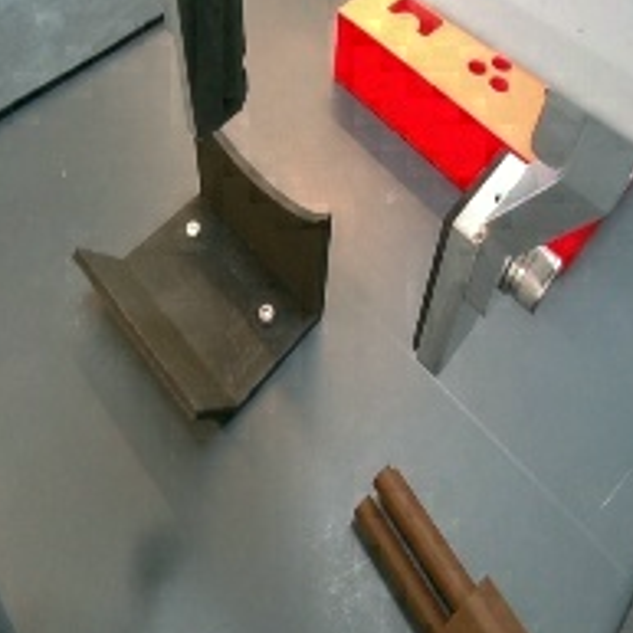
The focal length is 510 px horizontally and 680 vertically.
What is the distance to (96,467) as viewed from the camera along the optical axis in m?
0.290

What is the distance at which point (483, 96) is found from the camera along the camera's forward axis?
376mm

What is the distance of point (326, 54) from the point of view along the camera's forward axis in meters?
0.471

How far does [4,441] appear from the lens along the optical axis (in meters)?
0.293

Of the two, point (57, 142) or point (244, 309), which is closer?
point (244, 309)

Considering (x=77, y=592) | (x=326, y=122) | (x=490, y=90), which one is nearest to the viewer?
(x=77, y=592)

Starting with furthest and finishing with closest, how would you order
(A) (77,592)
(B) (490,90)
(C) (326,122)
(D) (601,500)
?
(C) (326,122) > (B) (490,90) > (D) (601,500) > (A) (77,592)

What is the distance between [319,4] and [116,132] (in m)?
0.227

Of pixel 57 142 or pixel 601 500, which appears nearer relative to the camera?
pixel 601 500

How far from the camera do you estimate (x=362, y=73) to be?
1.406 feet

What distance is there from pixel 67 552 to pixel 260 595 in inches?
4.17

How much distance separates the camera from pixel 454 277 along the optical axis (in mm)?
116

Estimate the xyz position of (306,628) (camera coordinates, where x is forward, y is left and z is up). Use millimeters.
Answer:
(262, 5, -119)

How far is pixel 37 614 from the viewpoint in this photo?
25.5 cm

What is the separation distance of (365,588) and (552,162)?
219 mm

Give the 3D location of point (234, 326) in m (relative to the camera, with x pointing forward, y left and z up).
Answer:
(0.329, 0.053, -0.005)

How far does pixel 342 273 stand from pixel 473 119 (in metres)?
0.125

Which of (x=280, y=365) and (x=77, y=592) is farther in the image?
(x=280, y=365)

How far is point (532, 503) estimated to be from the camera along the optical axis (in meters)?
0.298

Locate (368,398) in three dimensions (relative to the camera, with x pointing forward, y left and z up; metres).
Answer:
(0.320, -0.032, -0.038)

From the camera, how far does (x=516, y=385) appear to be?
33.2 cm

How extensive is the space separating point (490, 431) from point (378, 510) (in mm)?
87

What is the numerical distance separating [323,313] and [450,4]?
0.879 feet
